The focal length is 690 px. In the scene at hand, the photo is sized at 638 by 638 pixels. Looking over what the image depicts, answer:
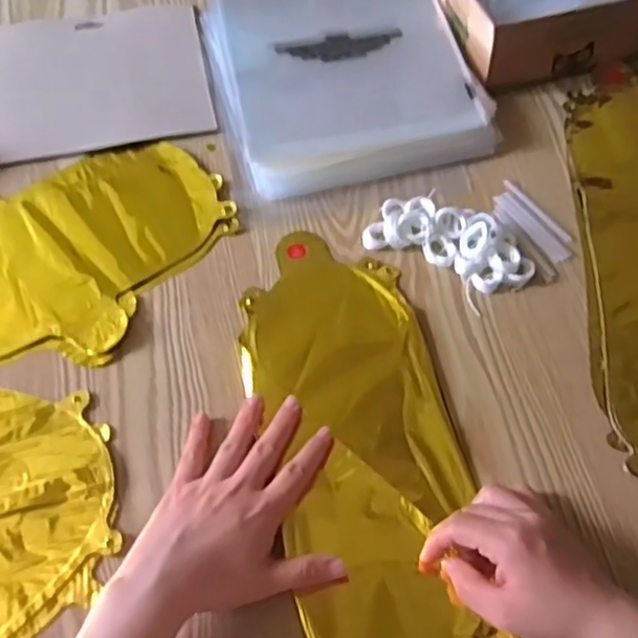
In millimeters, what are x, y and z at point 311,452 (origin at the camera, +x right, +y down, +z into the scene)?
(-3, 91, 462)

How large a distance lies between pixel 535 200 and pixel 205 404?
12.80 inches

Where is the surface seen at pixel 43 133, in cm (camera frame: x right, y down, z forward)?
(-23.8, -16.1, 64.9)

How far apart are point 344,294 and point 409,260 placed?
64 mm

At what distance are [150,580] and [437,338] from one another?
26.1 cm

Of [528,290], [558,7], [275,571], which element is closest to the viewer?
[275,571]

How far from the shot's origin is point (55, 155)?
637 millimetres

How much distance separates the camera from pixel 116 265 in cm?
56.0

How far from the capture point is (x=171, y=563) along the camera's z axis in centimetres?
39.0

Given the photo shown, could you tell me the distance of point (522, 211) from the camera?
57.2cm

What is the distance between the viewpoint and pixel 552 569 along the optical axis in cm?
37.6

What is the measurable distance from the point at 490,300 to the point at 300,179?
19.0cm

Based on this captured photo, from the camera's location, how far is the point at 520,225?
56.1 cm

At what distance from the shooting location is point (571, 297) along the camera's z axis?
0.532m

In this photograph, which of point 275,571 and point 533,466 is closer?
point 275,571

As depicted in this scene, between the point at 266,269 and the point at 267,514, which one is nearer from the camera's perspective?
the point at 267,514

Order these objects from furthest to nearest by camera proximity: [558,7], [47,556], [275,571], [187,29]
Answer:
[187,29] > [558,7] > [47,556] > [275,571]

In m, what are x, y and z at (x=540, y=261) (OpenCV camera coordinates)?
(0.182, -0.046, 0.546)

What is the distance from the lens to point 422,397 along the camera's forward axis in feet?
1.607

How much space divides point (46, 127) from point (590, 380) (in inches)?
20.31

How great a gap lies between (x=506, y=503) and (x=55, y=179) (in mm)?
456

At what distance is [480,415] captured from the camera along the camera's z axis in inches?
19.03

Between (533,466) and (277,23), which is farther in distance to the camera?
(277,23)
